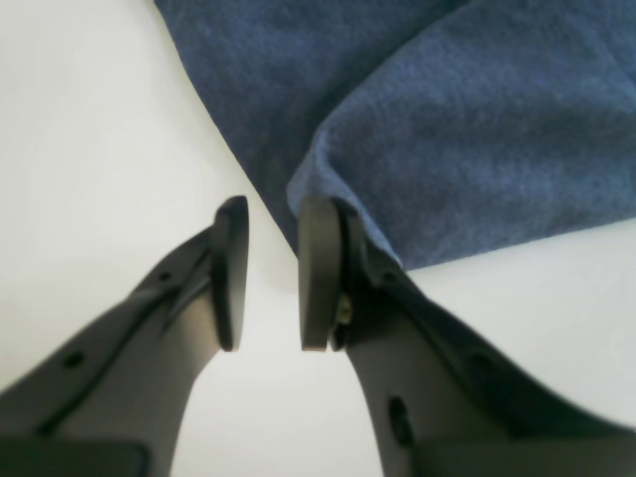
In camera coordinates, point (574, 143) has a depth of 0.17 m.
In camera coordinates, point (360, 354) has a depth of 0.09 m.
In camera coordinates, point (373, 134) has a depth of 0.16 m.
